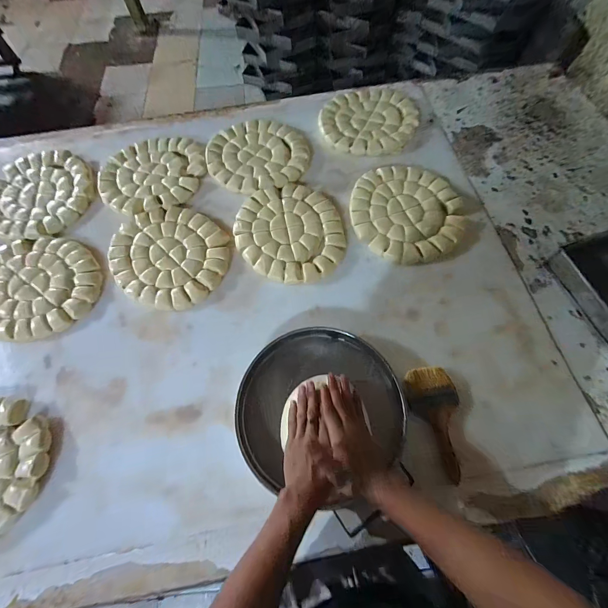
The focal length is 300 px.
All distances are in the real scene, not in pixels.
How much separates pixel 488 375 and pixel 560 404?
5.73 inches

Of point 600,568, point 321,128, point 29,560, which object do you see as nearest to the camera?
point 29,560

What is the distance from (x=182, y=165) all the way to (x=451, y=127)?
0.821 metres

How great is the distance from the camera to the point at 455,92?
94.1 cm

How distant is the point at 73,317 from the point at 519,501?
3.212 ft

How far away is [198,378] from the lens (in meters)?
0.630

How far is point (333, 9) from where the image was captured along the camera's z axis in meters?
1.876

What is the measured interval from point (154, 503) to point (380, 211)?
2.629 ft

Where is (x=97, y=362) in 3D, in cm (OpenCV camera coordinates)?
(-45.2, 12.7, 64.7)

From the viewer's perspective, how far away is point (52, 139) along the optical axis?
90.7 centimetres

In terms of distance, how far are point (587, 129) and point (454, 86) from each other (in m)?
0.410

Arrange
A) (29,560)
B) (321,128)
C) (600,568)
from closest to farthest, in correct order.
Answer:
(29,560)
(600,568)
(321,128)

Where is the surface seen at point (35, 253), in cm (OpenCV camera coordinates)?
(-67.6, -12.7, 74.5)

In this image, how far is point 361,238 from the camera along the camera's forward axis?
75.5 cm

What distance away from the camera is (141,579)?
1.667 ft

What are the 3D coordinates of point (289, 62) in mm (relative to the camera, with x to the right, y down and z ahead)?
(-100, -1702, 2083)

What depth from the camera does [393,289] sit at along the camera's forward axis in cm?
71.1

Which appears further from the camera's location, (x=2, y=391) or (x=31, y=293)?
(x=31, y=293)

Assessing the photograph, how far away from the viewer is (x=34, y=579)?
508 mm

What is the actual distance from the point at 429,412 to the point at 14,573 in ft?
2.590

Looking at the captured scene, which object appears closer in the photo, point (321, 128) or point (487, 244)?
point (487, 244)

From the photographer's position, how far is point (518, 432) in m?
0.568

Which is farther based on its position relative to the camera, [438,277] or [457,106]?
[457,106]
